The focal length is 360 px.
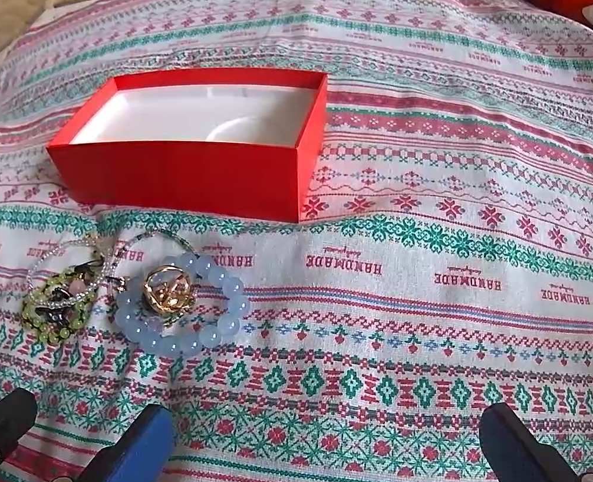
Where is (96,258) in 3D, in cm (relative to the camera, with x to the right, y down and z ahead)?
(-13.4, 0.7, 21.7)

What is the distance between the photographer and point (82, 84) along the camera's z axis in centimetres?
34.0

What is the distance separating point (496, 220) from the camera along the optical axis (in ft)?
0.68

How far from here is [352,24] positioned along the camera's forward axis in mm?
381

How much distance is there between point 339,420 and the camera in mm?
139

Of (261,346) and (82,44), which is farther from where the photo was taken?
(82,44)

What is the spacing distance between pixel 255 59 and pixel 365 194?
19.3cm

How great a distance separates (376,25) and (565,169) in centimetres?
27.4

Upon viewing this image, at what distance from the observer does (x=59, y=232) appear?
22.7cm

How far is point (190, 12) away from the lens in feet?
1.37

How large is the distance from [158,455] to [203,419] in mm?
57

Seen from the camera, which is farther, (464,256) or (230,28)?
(230,28)

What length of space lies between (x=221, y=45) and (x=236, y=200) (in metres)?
0.24

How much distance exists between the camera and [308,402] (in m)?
0.15

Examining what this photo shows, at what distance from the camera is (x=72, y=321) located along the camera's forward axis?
0.18 meters

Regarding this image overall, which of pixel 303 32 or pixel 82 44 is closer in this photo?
pixel 303 32

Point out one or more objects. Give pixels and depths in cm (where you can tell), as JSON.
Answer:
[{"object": "green bead bracelet", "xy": [55, 312]}, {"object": "pale blue bead bracelet", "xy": [183, 334]}, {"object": "patterned cloth", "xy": [458, 271], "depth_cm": 19.3}, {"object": "open red box", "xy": [188, 179], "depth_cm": 21.0}]

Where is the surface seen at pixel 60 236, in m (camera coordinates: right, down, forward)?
(-0.173, -0.011, 0.226)
